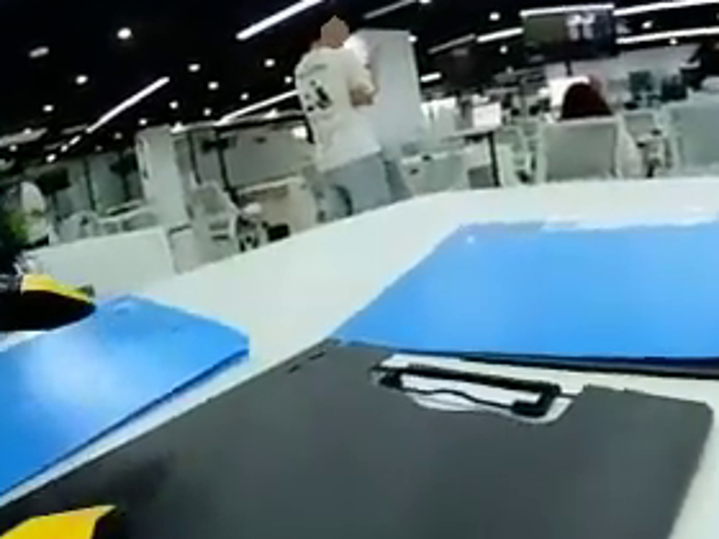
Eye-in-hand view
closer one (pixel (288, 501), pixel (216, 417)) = pixel (288, 501)
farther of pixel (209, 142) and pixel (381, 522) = pixel (209, 142)
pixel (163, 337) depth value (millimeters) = 409
